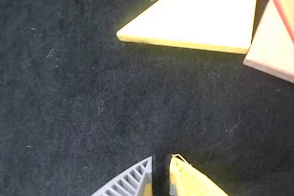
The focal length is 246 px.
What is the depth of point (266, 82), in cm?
12.8
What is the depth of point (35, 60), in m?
0.136
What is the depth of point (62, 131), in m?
0.133
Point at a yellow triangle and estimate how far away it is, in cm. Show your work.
Pixel: (195, 24)
Endpoints: (123, 26), (253, 26)
Apparent size = 253 - 123 = 130 px
Actual size ≈ 6.5 cm
Depth = focal length * actual size / apparent size = 246 * 6.5 / 130 = 12.3 cm
